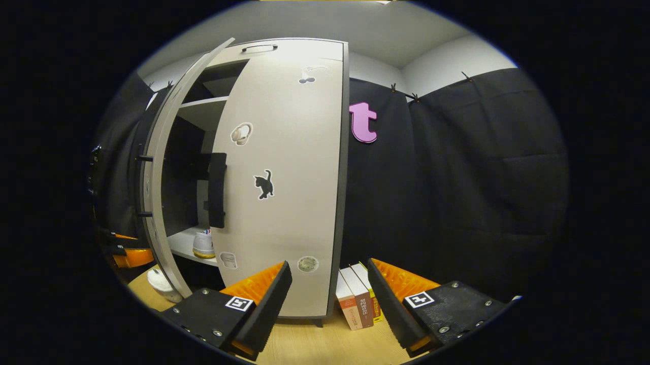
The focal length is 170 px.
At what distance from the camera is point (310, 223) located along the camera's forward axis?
287 mm

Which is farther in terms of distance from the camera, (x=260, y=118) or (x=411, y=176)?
(x=411, y=176)

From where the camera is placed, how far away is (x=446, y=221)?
63.2 cm

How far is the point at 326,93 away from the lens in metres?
0.288

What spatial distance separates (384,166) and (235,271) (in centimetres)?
76.9

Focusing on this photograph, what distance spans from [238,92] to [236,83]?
0.036 metres

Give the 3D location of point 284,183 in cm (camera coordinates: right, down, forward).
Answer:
(-7.2, -0.6, 27.5)

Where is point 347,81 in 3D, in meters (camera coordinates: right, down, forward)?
(0.049, -0.274, 0.297)

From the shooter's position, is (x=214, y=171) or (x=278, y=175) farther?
(x=278, y=175)

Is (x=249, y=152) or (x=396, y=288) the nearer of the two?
(x=396, y=288)

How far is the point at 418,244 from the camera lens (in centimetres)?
74.3

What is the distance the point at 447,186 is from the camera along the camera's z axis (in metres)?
0.652

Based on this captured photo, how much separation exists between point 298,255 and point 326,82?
0.415m

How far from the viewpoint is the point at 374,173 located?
2.466ft

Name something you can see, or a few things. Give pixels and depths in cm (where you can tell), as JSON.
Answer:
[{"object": "wooden table", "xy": [310, 344]}, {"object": "cabinet", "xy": [289, 192], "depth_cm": 27.8}, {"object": "white shoe", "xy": [204, 244], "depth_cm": 27.1}]

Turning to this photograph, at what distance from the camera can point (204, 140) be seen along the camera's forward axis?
0.514 m

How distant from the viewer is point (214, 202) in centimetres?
21.6

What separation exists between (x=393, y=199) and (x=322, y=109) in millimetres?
647
